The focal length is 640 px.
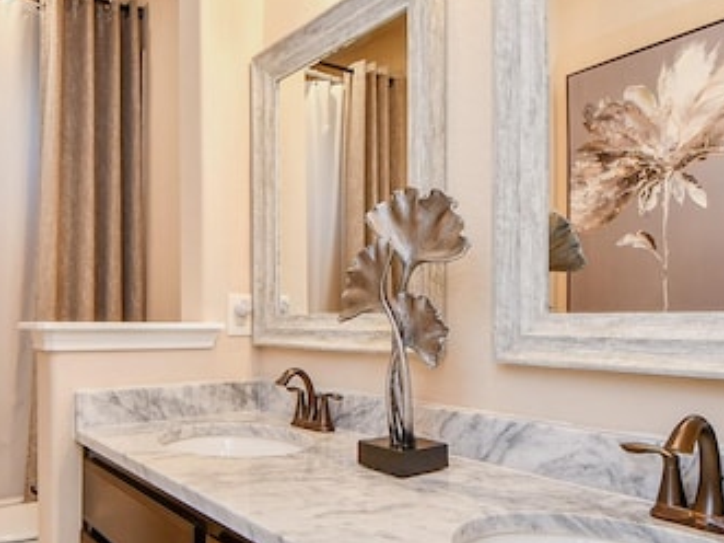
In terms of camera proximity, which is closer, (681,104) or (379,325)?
(681,104)

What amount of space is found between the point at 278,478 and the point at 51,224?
1.62m

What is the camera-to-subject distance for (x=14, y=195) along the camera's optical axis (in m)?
2.36

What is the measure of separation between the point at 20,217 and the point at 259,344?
1177mm

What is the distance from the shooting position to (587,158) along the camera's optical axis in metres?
1.16

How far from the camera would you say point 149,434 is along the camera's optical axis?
1.50 meters

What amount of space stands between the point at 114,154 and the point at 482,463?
1.87m

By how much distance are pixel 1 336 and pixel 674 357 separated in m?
2.28

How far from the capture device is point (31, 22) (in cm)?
244

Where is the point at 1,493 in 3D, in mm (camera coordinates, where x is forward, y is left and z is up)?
(2311, 1410, -867)

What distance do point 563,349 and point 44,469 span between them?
1.29 m

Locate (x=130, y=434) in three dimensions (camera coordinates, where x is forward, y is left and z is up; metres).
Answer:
(1.50, 0.57, -0.40)

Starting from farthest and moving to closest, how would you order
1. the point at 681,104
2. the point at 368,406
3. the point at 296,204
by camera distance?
the point at 296,204 → the point at 368,406 → the point at 681,104

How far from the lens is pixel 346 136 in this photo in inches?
66.0

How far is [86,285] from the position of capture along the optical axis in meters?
2.32

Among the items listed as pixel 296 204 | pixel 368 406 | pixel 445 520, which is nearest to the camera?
pixel 445 520

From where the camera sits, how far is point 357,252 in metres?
1.57

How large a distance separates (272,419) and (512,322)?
2.78 ft

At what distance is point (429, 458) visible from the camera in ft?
3.83

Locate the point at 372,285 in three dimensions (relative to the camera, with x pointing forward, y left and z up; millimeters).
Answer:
(1422, -18, -36)

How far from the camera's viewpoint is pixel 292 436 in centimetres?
156

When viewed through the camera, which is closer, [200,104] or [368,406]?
[368,406]

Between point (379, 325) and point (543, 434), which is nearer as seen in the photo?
point (543, 434)
